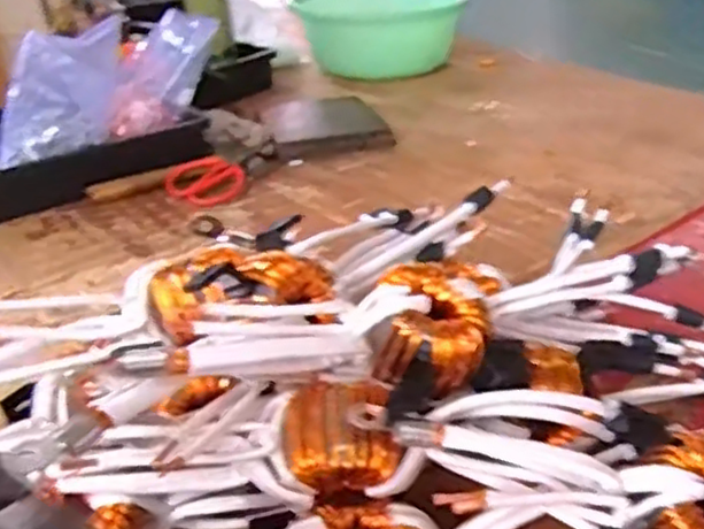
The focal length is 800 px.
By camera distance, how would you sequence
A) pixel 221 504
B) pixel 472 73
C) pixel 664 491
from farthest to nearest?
pixel 472 73, pixel 221 504, pixel 664 491

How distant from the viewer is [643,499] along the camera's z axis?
452 millimetres

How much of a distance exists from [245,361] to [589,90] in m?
0.996

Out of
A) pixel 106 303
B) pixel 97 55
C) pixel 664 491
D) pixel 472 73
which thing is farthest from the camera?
pixel 472 73

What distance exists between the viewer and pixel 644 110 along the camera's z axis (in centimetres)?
118.1

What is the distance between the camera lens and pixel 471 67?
140.8 centimetres

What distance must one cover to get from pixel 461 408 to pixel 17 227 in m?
0.693

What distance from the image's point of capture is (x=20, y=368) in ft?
1.782

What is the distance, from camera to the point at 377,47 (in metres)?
1.417

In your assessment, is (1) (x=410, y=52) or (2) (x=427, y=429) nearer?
(2) (x=427, y=429)

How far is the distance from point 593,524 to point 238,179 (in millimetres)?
689

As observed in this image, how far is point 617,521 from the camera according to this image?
452 millimetres

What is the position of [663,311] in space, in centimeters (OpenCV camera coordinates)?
(27.0, 4.0, 66.8)

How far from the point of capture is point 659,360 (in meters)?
0.634

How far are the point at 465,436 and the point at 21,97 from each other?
0.742 metres

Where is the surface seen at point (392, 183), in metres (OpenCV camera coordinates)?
(0.053, -0.100, 1.015)

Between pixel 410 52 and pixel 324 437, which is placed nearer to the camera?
pixel 324 437

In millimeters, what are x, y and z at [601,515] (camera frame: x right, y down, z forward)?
(148, 149, 451)

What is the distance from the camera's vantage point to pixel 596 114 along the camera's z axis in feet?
3.867

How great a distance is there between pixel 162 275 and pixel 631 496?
1.119ft

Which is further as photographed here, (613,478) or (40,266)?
(40,266)

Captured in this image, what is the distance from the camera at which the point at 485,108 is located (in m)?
1.243

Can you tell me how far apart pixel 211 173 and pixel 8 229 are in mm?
243
